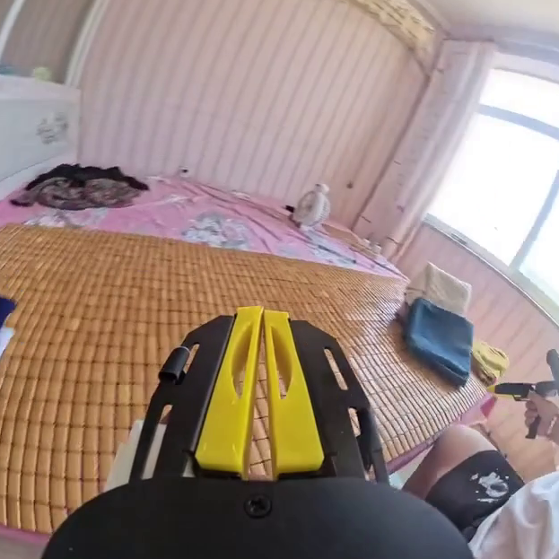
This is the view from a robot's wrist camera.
Depth-wise, of the surface at 157,150 and the surface at 414,119, the nearer is the surface at 157,150.
The scene depth at the surface at 286,144 is 6.5ft.
The direct distance between the surface at 286,144 and the surface at 382,213 works out to 3.5ft.
The surface at 271,115 appears at a camera distance of 6.0ft.
The depth of the surface at 382,213 exceeds that of the surface at 222,114 by 1.7ft.
From the viewpoint of this photo, the surface at 264,94 is 5.7ft away.
distance from the surface at 414,119 to the surface at 264,94 is roughly 4.8ft
